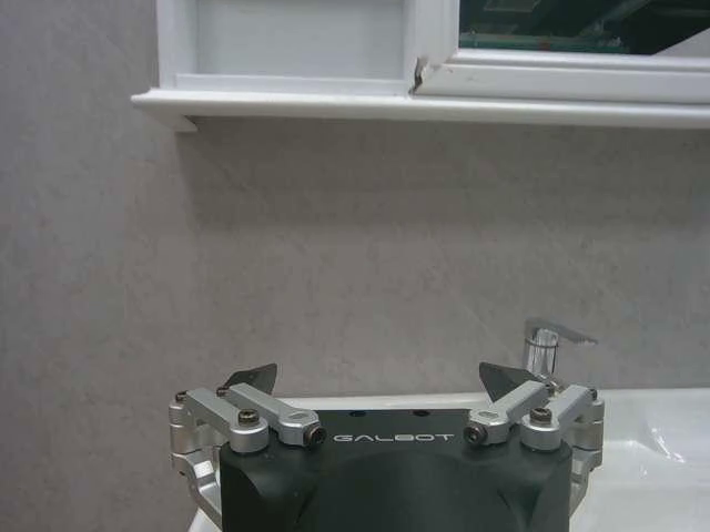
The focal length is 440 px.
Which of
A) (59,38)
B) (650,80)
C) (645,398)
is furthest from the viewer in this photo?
(645,398)

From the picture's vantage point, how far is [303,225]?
59.3 cm

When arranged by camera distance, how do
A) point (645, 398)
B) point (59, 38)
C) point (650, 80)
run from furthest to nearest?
point (645, 398)
point (59, 38)
point (650, 80)

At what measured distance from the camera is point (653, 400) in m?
0.660

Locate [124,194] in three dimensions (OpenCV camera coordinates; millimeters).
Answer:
(-305, -102, 574)

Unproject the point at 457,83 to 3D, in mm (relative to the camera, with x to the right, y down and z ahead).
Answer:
(112, -207, 478)

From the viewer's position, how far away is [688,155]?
0.628 m

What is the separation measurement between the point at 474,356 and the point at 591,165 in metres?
0.320

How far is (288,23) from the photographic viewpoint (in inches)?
22.20

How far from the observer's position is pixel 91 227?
1.888 ft

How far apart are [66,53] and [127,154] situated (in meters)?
0.145

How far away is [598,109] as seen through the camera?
1.608ft

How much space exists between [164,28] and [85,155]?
0.209 metres

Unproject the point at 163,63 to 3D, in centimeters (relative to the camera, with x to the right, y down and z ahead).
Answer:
(-20.9, -22.6, 47.1)

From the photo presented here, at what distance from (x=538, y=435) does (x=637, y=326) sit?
0.670 meters

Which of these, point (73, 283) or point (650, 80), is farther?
point (73, 283)

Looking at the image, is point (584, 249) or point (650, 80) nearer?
point (650, 80)

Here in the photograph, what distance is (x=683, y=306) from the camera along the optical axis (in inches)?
26.46

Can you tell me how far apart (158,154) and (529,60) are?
469mm

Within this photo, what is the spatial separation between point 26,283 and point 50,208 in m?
0.105

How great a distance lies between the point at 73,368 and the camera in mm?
595

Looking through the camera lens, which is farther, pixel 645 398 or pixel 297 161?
pixel 645 398

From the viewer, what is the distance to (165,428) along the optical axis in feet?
2.021
